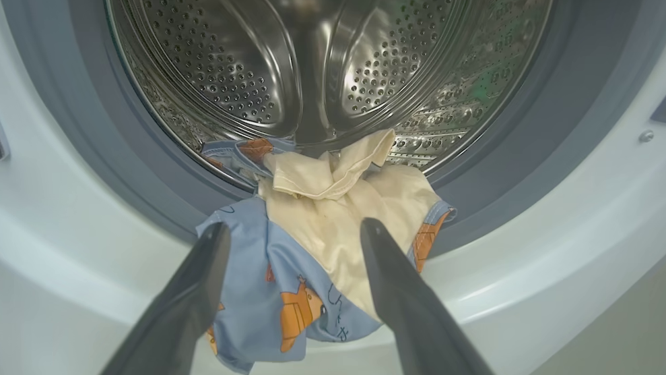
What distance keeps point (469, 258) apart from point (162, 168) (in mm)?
241

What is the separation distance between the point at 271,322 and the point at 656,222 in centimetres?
29.3

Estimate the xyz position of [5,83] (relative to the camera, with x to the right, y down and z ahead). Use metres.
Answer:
(-0.145, -0.045, 0.129)

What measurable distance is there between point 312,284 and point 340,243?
0.04m

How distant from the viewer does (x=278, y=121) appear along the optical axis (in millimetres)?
528

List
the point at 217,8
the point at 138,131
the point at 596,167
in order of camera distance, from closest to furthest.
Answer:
the point at 138,131 < the point at 596,167 < the point at 217,8

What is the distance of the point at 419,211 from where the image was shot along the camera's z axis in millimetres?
255

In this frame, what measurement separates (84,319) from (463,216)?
27.9 centimetres

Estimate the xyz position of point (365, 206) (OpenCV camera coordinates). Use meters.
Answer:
(0.024, 0.014, 0.265)

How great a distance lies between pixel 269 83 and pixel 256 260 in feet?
1.11

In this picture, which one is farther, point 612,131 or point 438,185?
point 438,185

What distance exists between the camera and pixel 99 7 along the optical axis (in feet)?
0.41

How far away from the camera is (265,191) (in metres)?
0.25

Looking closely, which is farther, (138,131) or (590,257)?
(590,257)

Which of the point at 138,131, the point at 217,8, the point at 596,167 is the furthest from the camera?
the point at 217,8

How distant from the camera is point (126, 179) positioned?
172 millimetres

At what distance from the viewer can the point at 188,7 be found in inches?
15.56

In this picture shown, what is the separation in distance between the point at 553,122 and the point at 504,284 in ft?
0.47

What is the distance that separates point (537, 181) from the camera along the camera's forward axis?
23.8cm

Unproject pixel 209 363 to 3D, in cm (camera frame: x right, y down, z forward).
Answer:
(-10.6, 15.1, 28.4)

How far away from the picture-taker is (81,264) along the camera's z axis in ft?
0.67

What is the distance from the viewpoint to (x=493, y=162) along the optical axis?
0.26 meters
